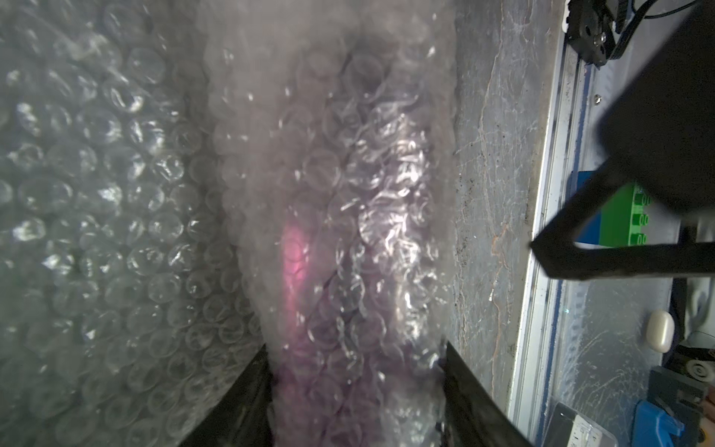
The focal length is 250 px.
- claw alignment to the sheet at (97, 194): left: 7.6 cm; up: 6.0 cm
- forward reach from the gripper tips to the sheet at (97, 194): 0.5 cm
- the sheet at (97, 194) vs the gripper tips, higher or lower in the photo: higher
